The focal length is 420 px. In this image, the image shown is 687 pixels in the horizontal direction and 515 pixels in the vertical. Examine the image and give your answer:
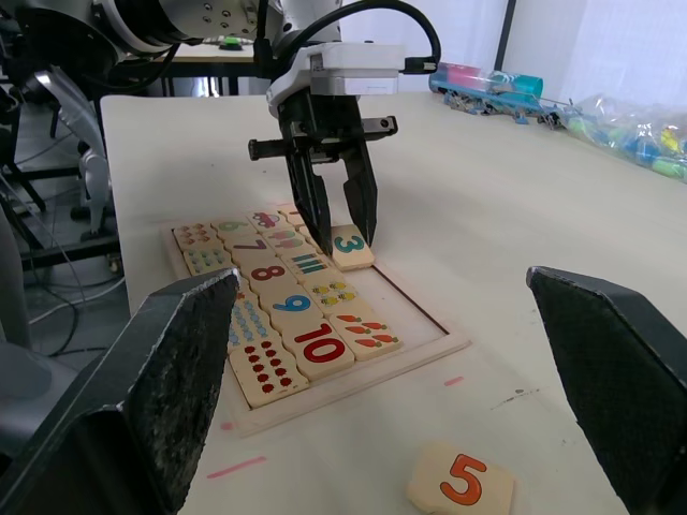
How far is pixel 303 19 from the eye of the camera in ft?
0.865

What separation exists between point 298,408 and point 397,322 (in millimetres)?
80

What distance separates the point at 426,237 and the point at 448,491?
0.206 meters

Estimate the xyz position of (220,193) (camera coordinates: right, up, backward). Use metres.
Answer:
(-0.112, 0.058, -0.386)

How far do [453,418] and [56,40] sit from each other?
0.371m

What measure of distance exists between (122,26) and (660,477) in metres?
0.375

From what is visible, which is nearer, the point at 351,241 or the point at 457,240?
the point at 351,241

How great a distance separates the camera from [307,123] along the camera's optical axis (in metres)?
0.262

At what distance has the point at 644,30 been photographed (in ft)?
2.432

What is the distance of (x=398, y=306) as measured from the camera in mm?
251

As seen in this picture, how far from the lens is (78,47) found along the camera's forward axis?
0.313 meters

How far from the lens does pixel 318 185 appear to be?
277 mm

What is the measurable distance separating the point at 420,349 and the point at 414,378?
1.9cm

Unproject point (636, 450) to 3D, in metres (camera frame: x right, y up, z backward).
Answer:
(0.047, -0.031, -0.066)

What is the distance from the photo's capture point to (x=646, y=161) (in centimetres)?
53.2

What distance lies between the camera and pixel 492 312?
254 mm

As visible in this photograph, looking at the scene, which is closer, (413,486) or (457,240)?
(413,486)

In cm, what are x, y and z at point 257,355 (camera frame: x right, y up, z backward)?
(-4.1, -4.8, -20.4)

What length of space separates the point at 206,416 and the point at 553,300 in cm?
7.7

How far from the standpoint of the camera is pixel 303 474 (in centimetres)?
16.0

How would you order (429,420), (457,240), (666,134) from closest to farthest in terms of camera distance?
(429,420) → (457,240) → (666,134)

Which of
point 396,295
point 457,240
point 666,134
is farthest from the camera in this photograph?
point 666,134
